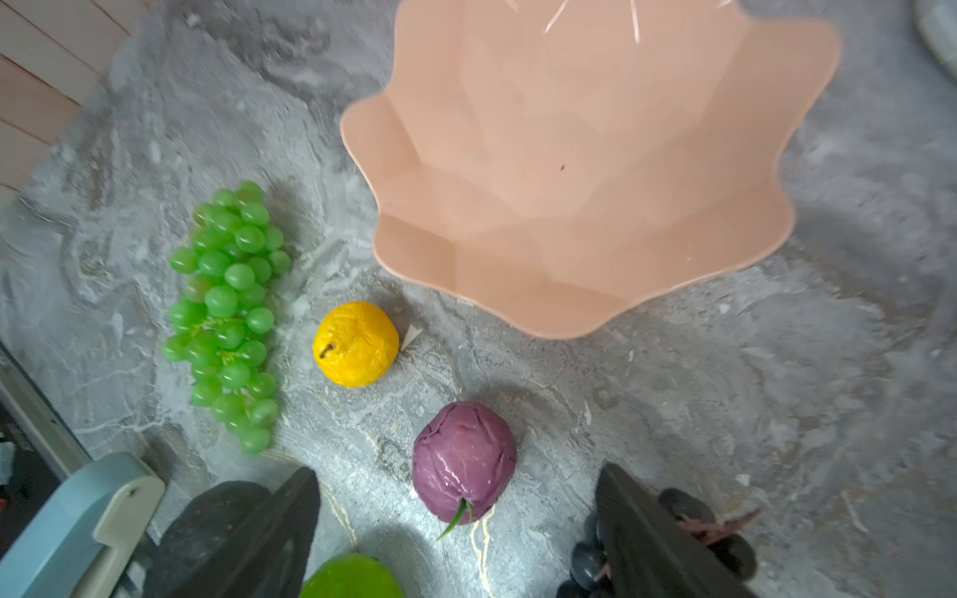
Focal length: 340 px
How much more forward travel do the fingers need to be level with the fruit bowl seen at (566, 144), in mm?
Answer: 200 mm more.
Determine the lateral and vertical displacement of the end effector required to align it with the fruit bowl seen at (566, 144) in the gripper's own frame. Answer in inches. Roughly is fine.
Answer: Move 3 in to the right and 3 in up.
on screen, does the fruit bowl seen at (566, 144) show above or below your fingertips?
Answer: In the picture, the fruit bowl seen at (566, 144) is above the fingertips.
